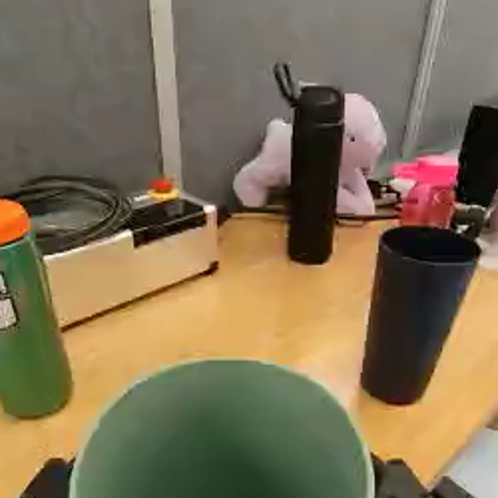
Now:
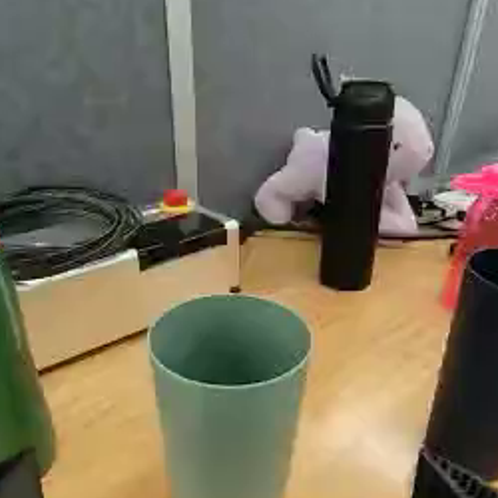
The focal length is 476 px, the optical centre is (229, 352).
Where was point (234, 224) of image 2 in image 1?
[212, 208]
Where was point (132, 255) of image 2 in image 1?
[127, 235]
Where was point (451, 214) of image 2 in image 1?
[404, 196]
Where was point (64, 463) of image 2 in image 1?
[78, 400]
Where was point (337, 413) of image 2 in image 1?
[294, 360]
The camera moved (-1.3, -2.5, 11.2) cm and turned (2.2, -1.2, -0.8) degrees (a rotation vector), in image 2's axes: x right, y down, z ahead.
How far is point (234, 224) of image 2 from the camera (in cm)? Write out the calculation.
Same point in image 1: (212, 208)
Lens distortion: small
Corrected for the turn = (212, 208) rotated by (-2.2, 1.2, 0.8) degrees = (224, 228)
Shift in x = 224 - 234 = -10 px
Pixels from centre = 224 - 229 = -5 px
Depth = (focal length * move right - pixels from centre * move ahead) / shift = (476 * (-1.3) - (-5) * 11.2) / (-10) = (-618.8 - (-56)) / (-10) = -562.8 / (-10) = 56.3 cm
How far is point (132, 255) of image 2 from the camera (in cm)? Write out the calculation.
Same point in image 1: (127, 235)
Lens distortion: small
Corrected for the turn = (127, 235) rotated by (-2.2, 1.2, 0.8) degrees = (140, 253)
Shift in x = 140 - 132 = 8 px, too small to triangulate
Depth by eye: about 48.5 cm
